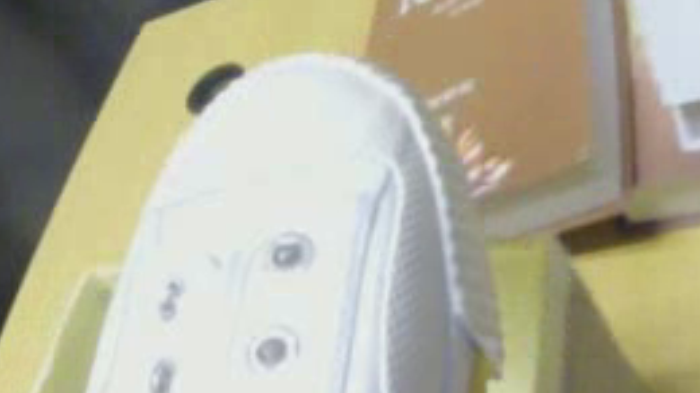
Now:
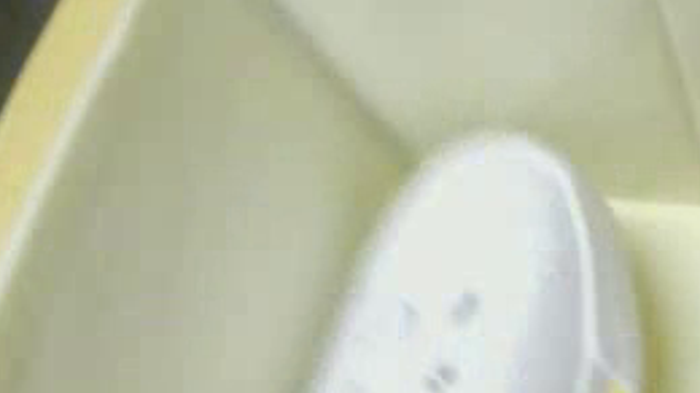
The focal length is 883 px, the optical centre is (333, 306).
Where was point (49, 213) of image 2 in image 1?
out of view
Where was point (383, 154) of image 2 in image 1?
out of view
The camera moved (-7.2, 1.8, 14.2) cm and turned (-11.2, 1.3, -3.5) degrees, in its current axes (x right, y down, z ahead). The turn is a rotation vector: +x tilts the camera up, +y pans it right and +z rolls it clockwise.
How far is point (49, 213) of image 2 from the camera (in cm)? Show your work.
Match in image 1: out of view, so can't triangulate
Depth ≈ 17.2 cm
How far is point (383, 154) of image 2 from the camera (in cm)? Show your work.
Match in image 1: out of view, so can't triangulate
Depth ≈ 26.3 cm
